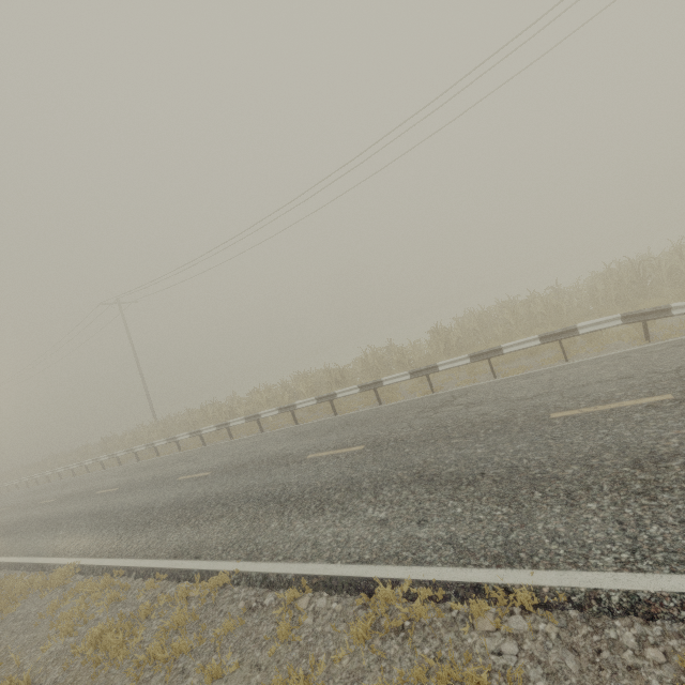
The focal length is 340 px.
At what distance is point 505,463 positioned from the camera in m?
5.46

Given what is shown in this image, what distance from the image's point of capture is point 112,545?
8453mm

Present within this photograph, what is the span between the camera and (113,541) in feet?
28.5

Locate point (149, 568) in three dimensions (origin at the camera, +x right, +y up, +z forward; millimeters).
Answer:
(-3785, -4436, 6711)

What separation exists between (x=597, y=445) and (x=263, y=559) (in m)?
5.42

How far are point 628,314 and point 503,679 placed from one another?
9226 millimetres

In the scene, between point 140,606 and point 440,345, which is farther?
point 440,345

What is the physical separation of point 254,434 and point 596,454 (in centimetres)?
1383

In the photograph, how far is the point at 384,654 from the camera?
344 cm

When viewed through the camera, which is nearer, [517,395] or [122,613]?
[122,613]

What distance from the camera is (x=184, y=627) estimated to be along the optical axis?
15.6 feet

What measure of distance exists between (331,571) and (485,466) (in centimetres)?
288

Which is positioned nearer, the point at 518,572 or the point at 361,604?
the point at 518,572

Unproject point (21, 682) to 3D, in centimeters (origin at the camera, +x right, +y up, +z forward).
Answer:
(-436, -462, 466)

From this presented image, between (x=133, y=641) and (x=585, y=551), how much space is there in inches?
243

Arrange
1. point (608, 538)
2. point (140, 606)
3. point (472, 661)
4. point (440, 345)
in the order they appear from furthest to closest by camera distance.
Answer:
point (440, 345) > point (140, 606) > point (608, 538) > point (472, 661)

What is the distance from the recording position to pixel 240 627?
451cm

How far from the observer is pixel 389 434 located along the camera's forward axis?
341 inches

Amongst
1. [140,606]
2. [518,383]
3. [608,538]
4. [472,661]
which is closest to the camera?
[472,661]

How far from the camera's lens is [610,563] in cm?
331

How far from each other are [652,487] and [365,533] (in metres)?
3.65

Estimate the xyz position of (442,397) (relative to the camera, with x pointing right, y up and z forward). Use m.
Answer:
(2.98, -1.64, 10.21)
